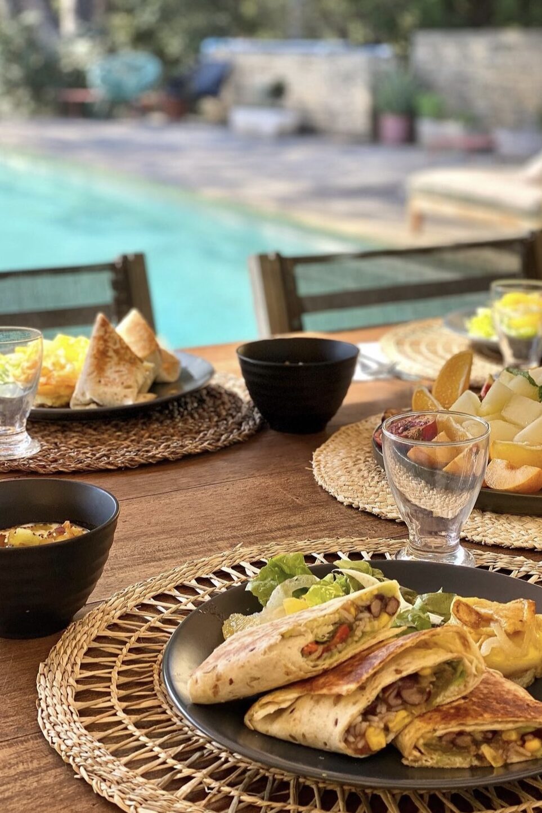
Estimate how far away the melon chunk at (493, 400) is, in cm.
111.4
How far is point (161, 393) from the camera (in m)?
1.354
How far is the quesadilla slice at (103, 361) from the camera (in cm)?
131.4
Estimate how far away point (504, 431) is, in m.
1.087
